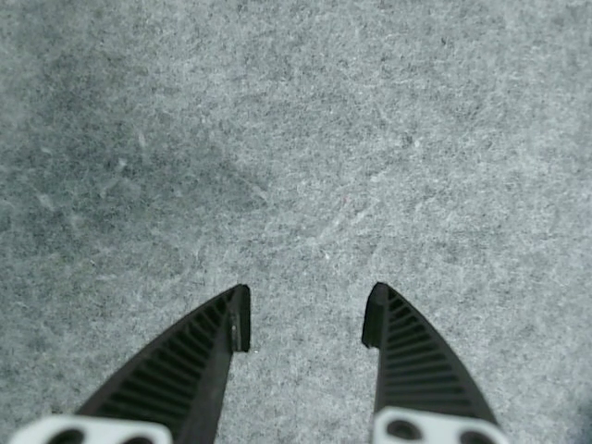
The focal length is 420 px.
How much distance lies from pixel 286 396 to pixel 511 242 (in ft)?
0.41

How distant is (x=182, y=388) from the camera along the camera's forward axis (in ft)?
0.29

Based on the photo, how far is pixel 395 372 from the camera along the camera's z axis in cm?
9.0

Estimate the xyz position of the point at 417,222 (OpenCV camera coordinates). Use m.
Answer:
(0.058, 0.003, 0.193)

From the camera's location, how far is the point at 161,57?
19.7cm

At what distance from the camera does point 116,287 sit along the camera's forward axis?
19.9 centimetres

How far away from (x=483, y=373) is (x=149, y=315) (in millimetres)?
157

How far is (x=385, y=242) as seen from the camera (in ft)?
0.64

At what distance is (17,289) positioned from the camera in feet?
0.66

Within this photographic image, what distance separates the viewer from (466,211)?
19.2 centimetres

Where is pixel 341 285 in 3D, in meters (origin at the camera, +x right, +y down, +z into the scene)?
(0.023, 0.032, 0.195)

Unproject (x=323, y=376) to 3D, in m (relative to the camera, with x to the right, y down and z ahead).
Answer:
(0.015, 0.075, 0.196)

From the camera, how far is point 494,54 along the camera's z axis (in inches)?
7.44

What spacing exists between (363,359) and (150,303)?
0.340 ft

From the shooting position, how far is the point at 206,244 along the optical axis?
0.647 feet

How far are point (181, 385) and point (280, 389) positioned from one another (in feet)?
0.39

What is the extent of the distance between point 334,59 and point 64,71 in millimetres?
127

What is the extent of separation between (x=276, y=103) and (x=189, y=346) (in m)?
0.13
